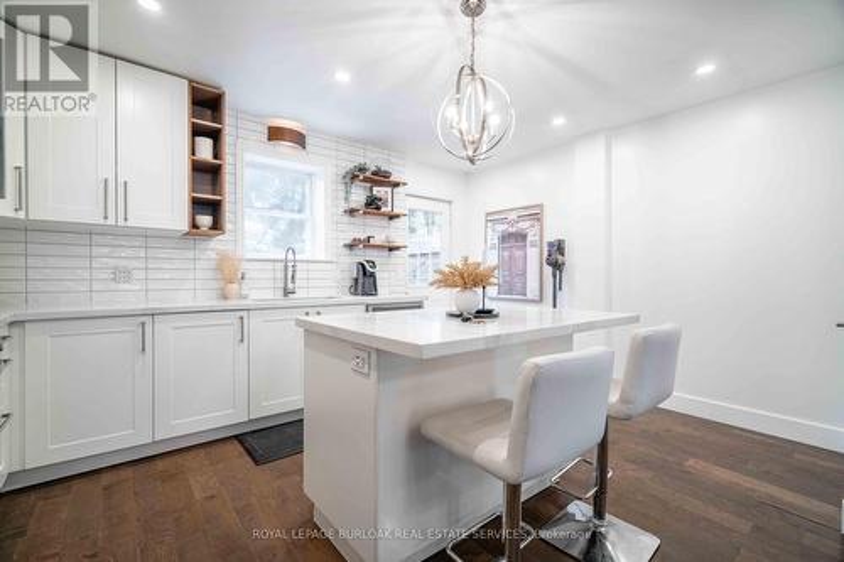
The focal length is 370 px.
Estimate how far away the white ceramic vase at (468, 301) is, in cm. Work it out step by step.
Edge pixels: (453, 299), (480, 299)
Actual span ≈ 13.5 cm
Span in the image = 480 - 453 = 27 px
Distance from the camera = focal length * actual span / span in the image = 370 * 13.5 / 27 = 185.0 cm
